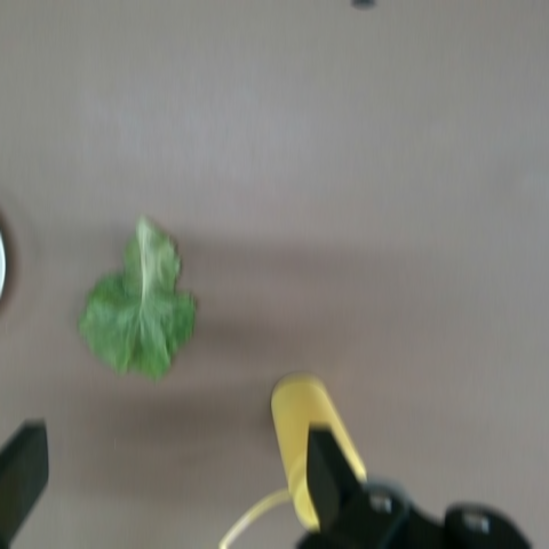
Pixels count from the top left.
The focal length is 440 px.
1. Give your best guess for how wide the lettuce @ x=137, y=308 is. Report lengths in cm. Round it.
11 centimeters
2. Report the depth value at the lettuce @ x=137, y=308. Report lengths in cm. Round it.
47 centimeters
